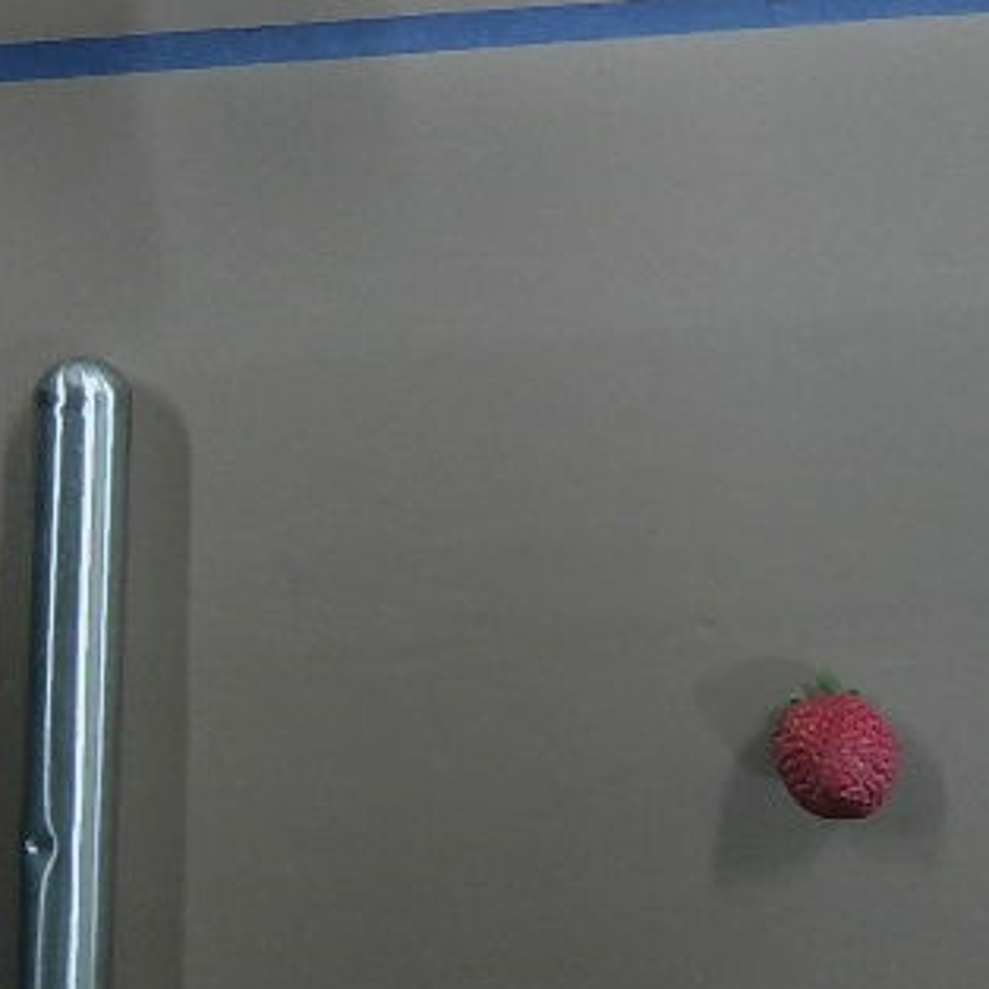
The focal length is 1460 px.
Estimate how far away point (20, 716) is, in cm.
37.6
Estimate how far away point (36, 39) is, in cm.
37.6
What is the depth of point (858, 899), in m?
0.380
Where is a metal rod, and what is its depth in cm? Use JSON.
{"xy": [83, 398], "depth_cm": 35.9}
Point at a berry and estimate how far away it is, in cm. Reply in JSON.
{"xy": [833, 738], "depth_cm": 35.7}
